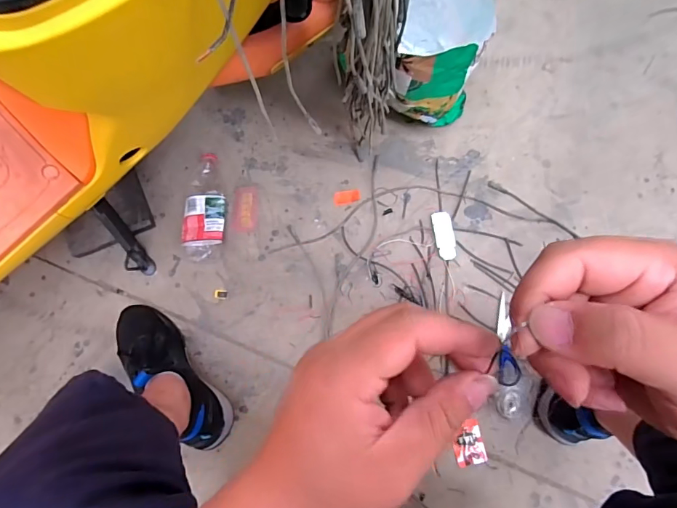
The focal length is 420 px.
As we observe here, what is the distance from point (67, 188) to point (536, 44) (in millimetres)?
919

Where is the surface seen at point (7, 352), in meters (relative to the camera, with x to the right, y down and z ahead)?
(-0.598, 0.177, 0.748)

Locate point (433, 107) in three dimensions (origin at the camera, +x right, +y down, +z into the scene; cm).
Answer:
(16.2, -25.1, 72.2)

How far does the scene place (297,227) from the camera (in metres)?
0.797

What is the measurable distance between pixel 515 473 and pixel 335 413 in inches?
27.10

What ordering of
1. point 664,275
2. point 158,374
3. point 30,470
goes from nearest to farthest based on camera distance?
point 664,275
point 30,470
point 158,374

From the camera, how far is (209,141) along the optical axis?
0.840m

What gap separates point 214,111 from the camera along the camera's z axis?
85.4cm

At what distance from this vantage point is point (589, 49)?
889 millimetres

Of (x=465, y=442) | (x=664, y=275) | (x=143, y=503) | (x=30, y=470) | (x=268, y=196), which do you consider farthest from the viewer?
(x=268, y=196)

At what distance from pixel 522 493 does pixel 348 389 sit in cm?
69.9

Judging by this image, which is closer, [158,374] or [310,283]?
[158,374]

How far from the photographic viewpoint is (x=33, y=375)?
74.4cm

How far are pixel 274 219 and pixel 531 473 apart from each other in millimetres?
632

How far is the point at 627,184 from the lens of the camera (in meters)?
0.815

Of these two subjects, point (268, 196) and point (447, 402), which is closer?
point (447, 402)

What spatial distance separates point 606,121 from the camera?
849mm

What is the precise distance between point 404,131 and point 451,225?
0.709 ft

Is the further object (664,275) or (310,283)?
(310,283)

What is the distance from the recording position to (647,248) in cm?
16.4

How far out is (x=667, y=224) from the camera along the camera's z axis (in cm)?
80.3

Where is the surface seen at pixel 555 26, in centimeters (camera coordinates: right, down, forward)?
(46.4, -48.8, 90.6)

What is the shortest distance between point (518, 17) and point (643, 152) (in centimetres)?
37.7
